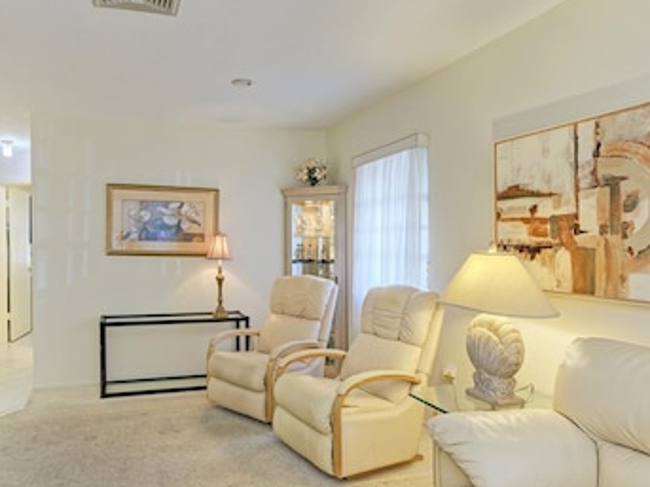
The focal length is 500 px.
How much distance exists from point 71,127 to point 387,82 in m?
2.77

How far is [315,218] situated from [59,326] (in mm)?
2598

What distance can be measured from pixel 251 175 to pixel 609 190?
3.27 meters

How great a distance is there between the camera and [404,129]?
3.94 m

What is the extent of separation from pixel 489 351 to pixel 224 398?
2081mm

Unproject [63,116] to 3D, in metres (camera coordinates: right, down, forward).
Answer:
(-2.36, -1.14, 4.16)

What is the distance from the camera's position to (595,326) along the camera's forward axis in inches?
99.3

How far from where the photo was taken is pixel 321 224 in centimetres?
494

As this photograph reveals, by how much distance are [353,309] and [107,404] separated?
228 centimetres

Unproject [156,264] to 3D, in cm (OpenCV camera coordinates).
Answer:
(-164, 20, 459)

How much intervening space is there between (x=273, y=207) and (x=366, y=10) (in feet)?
9.05

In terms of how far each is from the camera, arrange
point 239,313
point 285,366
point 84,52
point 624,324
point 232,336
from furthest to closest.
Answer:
point 239,313 → point 232,336 → point 285,366 → point 84,52 → point 624,324

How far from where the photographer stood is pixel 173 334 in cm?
462

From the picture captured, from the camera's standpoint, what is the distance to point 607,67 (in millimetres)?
2456

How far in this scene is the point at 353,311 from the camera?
4666mm

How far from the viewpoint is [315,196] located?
4.89m

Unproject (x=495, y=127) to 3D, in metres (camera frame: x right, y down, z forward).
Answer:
(0.94, -0.66, 3.05)

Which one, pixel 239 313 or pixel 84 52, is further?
pixel 239 313

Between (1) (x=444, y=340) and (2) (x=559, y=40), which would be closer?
(2) (x=559, y=40)

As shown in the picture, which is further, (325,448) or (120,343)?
(120,343)

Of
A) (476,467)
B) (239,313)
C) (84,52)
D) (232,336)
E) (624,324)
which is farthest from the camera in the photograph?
(239,313)

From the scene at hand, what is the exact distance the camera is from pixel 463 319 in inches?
130

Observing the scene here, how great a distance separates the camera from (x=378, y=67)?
3398 millimetres
